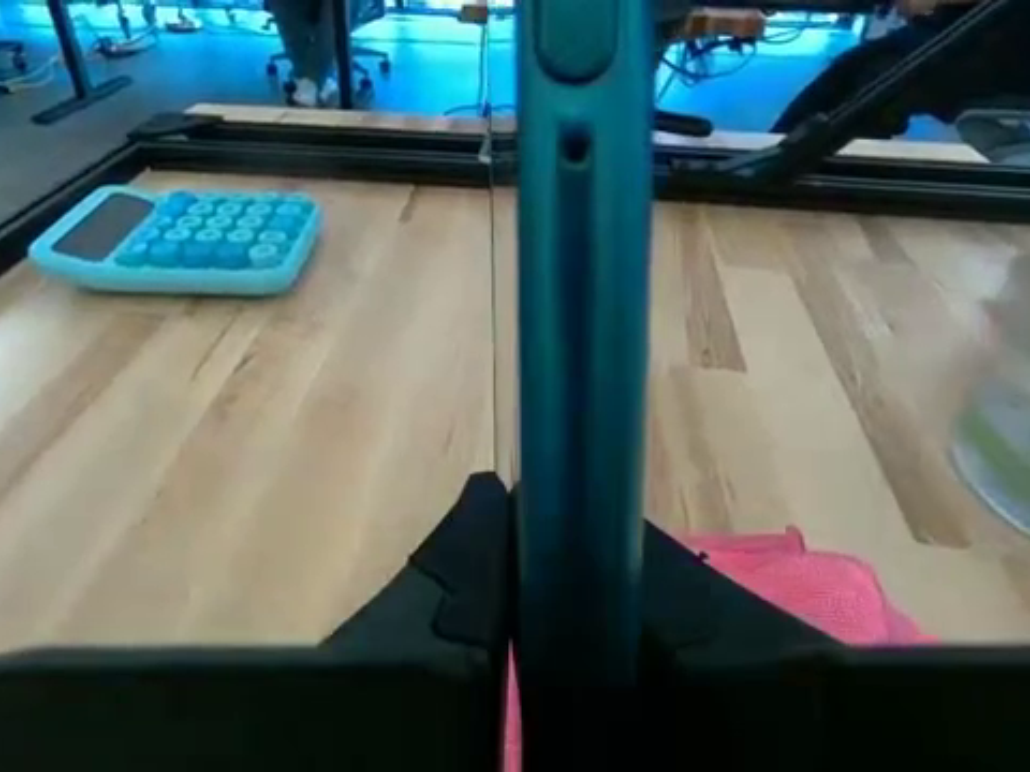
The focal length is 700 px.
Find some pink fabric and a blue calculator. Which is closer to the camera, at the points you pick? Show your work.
Pink fabric: at (820, 586), depth: about 22.0 cm
Blue calculator: at (192, 243), depth: about 41.1 cm
Depths: 22.0 < 41.1
Closer: pink fabric
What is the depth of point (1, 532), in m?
0.272
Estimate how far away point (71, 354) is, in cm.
36.6
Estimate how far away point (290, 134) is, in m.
0.597
